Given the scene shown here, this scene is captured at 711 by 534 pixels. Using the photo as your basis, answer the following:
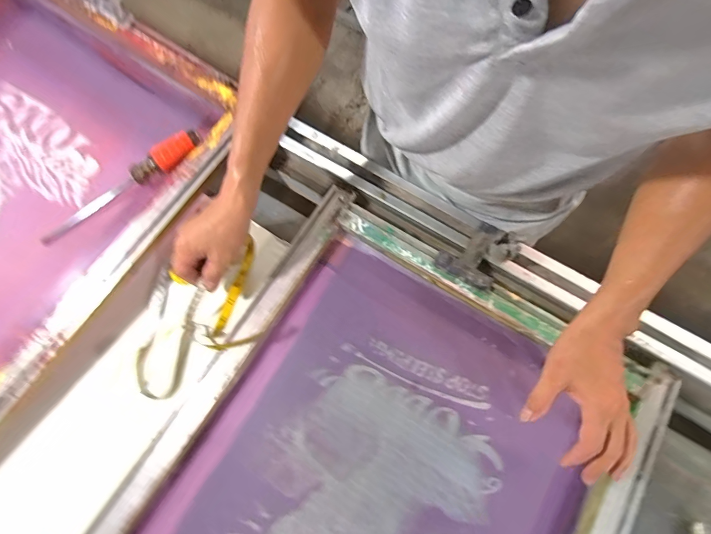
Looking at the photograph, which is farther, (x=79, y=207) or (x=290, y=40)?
(x=79, y=207)

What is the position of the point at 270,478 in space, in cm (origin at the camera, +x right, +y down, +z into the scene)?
(-10.5, 26.1, 46.2)

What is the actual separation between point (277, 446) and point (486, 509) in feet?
0.878

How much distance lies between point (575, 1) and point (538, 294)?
39.6cm

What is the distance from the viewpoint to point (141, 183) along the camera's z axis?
1.711 feet

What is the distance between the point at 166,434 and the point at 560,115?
526 millimetres

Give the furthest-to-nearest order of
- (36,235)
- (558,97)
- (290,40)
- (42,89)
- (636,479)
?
(42,89)
(36,235)
(636,479)
(290,40)
(558,97)

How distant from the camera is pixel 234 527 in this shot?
1.455 ft

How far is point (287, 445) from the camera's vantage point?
0.476 meters

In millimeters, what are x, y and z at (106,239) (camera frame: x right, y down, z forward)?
(-347, -39, 522)

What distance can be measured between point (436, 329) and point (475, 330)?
0.054m

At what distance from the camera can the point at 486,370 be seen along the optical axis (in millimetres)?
507

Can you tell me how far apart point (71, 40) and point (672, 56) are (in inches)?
29.34

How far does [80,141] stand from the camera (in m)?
0.543

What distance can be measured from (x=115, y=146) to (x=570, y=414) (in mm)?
735

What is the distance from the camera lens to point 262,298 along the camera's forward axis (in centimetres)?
50.7

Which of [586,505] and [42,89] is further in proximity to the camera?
[42,89]

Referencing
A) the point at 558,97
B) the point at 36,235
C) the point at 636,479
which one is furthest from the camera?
the point at 36,235

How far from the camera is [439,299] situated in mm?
533

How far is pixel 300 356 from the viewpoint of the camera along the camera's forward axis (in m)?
0.508

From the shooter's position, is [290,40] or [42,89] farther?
[42,89]

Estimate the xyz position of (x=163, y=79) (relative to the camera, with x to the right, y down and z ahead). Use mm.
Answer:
(-290, -283, 566)

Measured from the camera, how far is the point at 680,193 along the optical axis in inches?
14.34
